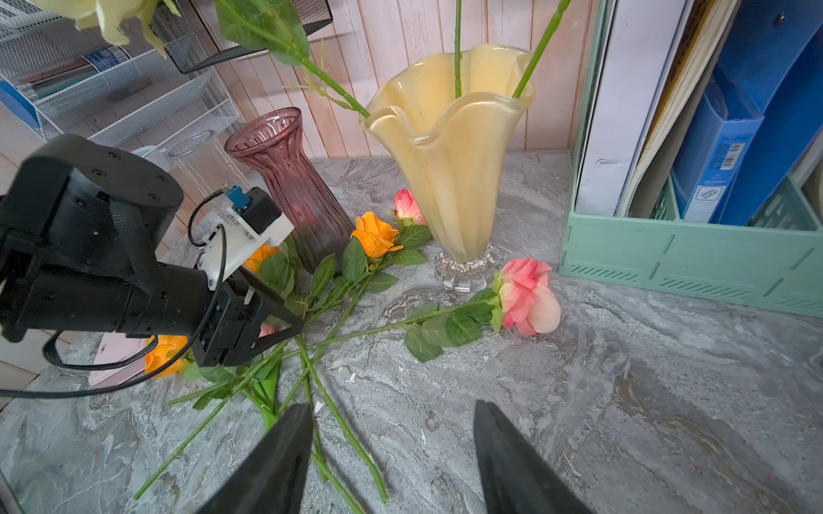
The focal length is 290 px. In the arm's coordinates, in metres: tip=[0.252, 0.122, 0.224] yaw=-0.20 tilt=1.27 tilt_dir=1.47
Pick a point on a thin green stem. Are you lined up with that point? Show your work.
Thin green stem: at (458, 58)
Spot straight below the gripper: (470, 510)
Offset right in the image ≈ 0.065 m (measured in the arm's xy plane; from this camera angle, the point appears left of the landing spot)
Offset up in the image ≈ 0.294 m
Image right, in the arm's axes = (cos(yaw), sin(yaw)) = (cos(-0.20), sin(-0.20)) = (0.980, -0.199)
Image up, in the arm's axes = (-sin(yaw), cos(yaw)) = (0.199, 0.980)
Move = offset right · image right + offset up · image up = 0.065 · (0.980, -0.199) + 0.294 · (0.199, 0.980) = (0.122, 0.275) m
New position = tip + move = (0.252, 0.122) + (0.122, 0.275) = (0.374, 0.397) m
Length of the move = √(0.122² + 0.275²) = 0.301 m
Lined up (within 0.02 m)? 0.301 ≥ 0.02, so no
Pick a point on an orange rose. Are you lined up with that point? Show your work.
Orange rose: at (375, 234)
Spot straight below the gripper: (470, 510)
Offset right in the image ≈ -0.077 m
Offset up in the image ≈ 0.275 m
Image right, in the arm's axes = (cos(yaw), sin(yaw)) = (cos(-0.20), sin(-0.20)) = (0.980, -0.199)
Image up, in the arm's axes = (-sin(yaw), cos(yaw)) = (0.199, 0.980)
Move = offset right · image right + offset up · image up = -0.077 · (0.980, -0.199) + 0.275 · (0.199, 0.980) = (-0.021, 0.285) m
New position = tip + move = (0.252, 0.122) + (-0.021, 0.285) = (0.231, 0.407) m
Length of the move = √((-0.021)² + 0.285²) = 0.286 m
Lined up (within 0.02 m)? 0.286 ≥ 0.02, so no
